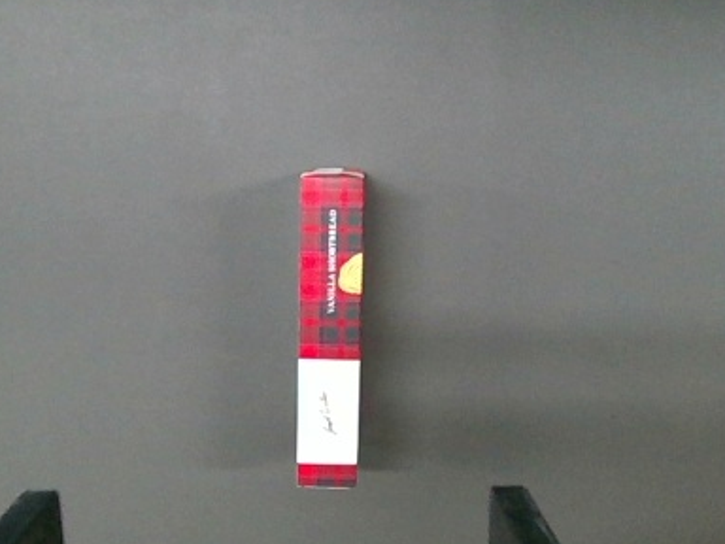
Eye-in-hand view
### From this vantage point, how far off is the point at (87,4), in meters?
0.52 m.

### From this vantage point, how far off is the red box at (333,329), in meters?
0.50 m.

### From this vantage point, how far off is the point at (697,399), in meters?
0.60 m.

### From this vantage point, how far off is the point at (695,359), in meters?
0.59 m.

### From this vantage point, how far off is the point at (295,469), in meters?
0.61 m.

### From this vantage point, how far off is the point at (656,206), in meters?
0.56 m.

